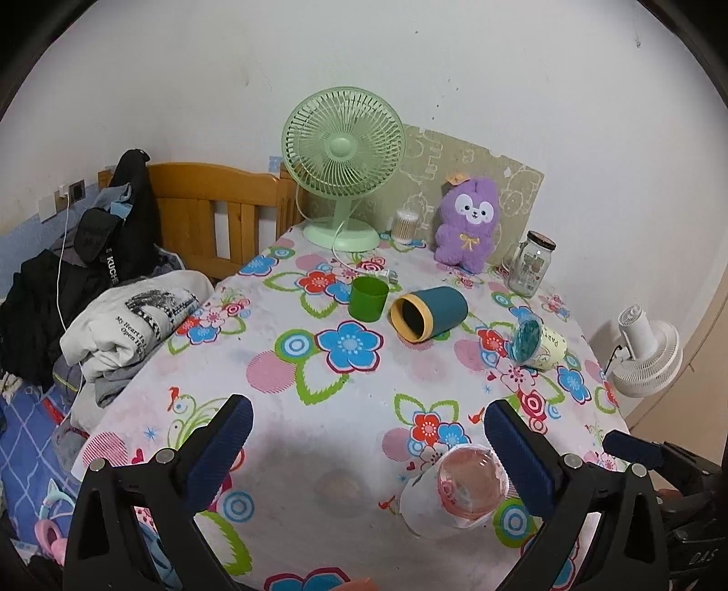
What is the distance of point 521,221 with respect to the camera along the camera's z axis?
0.612 m

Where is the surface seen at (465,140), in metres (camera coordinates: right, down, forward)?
(0.232, -0.412, 0.530)

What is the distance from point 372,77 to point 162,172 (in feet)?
2.255

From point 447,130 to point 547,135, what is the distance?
0.258 metres

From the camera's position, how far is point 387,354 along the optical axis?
35.0 centimetres

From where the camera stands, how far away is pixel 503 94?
435 millimetres

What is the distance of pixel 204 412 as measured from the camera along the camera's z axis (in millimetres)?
233

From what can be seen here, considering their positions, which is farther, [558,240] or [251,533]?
[558,240]

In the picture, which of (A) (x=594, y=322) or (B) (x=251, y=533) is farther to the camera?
(A) (x=594, y=322)

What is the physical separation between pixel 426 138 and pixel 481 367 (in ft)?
1.708

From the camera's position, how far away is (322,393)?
0.286 metres

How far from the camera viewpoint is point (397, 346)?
14.45 inches

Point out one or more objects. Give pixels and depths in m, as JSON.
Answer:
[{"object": "green fan", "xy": [341, 162], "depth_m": 0.420}, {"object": "upright green cup", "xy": [368, 299], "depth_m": 0.372}, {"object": "pale yellow cup", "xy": [538, 348], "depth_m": 0.336}]

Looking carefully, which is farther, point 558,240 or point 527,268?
point 558,240

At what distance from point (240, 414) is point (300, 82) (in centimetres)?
73.9

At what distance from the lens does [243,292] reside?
0.397 meters

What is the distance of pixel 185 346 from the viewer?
29.1 centimetres

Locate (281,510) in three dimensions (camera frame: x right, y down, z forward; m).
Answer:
(-0.069, 0.157, 0.180)
